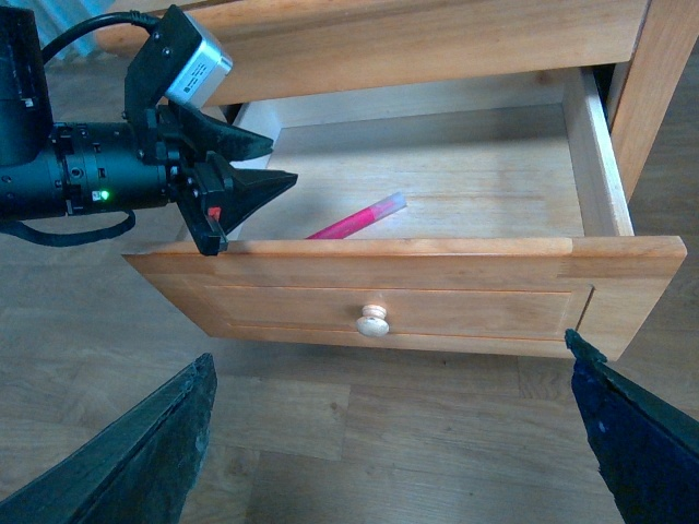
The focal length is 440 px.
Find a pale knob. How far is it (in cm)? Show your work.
Position in the image: (372, 324)
Edge pixels: (372, 305), (372, 336)
Size in the image = 336 - 305 = 31 px
Actual size ≈ 2.3 cm
Depth = focal length × actual size / size in the image = 440 × 2.3 / 31 = 32.6 cm
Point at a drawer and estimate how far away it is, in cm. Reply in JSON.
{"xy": [513, 248], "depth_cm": 25.1}
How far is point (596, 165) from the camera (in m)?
0.33
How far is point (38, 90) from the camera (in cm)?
22.1
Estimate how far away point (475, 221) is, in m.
0.40
